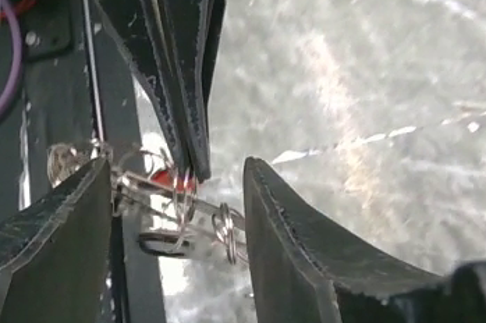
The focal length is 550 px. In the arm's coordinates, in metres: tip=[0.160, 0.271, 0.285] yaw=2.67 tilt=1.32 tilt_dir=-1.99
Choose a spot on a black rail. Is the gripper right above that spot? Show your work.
Black rail: at (47, 111)
Going straight down, the gripper lands at: (267, 288)
Gap right in the image: about -0.186 m
Gap up in the image: about 0.152 m
Image right, in the arm's axes = (cos(yaw), sin(yaw)) = (cos(2.67), sin(2.67)) = (-0.891, 0.454)
Image up, in the arm's axes = (-sin(yaw), cos(yaw)) = (-0.454, -0.891)
Move = gap right * image right + gap up * image up = -0.186 * (-0.891, 0.454) + 0.152 * (-0.454, -0.891) = (0.097, -0.220) m
Goal = tip + move = (0.160, 0.271) + (0.097, -0.220) = (0.257, 0.051) m
Distance to move = sqrt(0.097^2 + (-0.220)^2) = 0.240 m
Lined up (within 0.02 m)? 0.240 >= 0.02, so no
